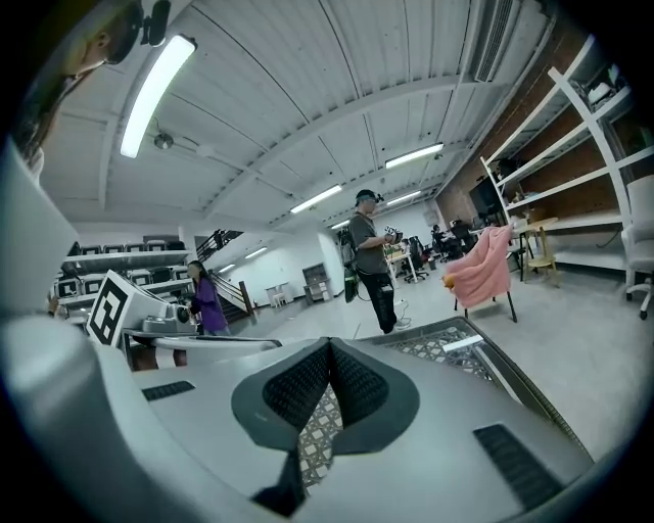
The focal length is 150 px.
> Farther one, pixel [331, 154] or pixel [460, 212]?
pixel [460, 212]
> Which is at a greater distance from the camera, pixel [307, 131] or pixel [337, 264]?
pixel [337, 264]
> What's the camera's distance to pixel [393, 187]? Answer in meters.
4.64
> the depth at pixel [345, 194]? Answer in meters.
4.27
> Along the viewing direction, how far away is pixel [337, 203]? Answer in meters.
4.71
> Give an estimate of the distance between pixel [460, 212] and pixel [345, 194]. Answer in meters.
4.01
